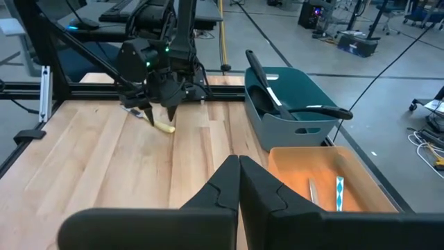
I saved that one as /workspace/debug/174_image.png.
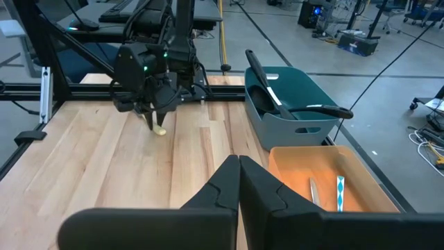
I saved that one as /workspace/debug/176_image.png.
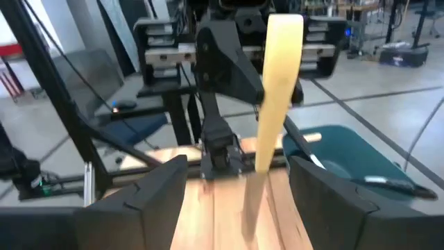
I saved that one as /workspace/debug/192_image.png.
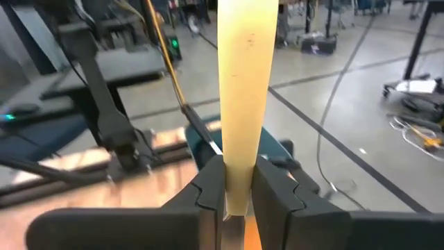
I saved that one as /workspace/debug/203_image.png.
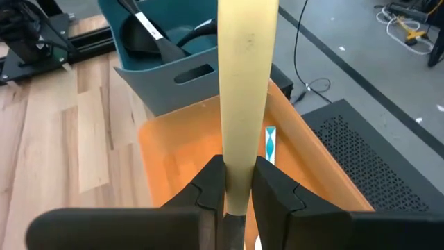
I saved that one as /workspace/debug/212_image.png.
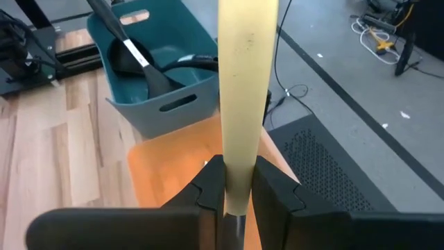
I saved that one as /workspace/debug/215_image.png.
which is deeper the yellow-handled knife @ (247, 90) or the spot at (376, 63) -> the spot at (376, 63)
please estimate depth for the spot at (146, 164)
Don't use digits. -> thirty-four centimetres
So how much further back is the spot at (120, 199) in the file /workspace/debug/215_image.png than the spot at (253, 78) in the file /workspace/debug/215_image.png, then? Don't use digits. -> twenty-seven centimetres
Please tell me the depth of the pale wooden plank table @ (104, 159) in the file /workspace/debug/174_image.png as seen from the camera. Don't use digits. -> fifty centimetres
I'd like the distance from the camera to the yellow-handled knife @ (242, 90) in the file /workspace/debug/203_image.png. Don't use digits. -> eight centimetres
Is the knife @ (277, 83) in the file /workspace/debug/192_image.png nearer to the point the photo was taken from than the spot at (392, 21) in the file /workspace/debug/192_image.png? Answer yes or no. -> yes
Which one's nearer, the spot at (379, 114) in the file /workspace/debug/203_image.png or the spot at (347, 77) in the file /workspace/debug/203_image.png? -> the spot at (379, 114) in the file /workspace/debug/203_image.png
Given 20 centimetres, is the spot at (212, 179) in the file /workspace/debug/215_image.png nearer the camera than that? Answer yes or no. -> yes
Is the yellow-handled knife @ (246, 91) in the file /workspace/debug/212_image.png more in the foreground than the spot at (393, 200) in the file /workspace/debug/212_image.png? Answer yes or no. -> yes
